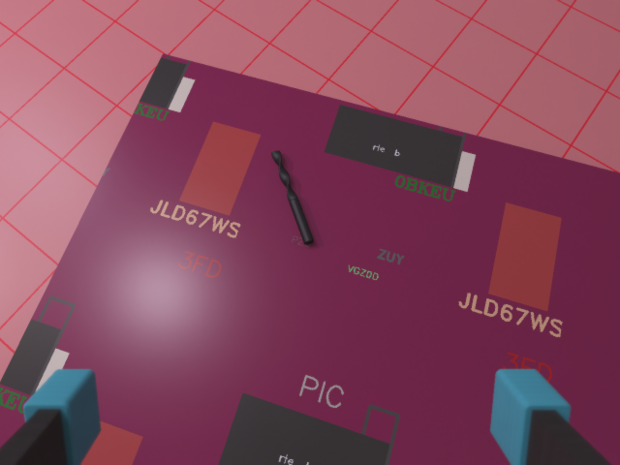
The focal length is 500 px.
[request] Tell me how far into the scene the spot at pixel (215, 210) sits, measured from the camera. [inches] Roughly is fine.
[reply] Estimated at 13 in.
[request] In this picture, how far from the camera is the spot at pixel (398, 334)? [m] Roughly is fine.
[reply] It's about 0.30 m away.
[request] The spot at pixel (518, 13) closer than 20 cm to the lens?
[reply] no
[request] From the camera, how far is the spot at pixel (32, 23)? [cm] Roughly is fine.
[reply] Depth: 37 cm.
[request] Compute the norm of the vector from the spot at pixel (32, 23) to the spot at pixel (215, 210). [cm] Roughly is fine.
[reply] The distance is about 22 cm.
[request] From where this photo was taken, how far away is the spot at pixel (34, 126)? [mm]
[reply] 339 mm.
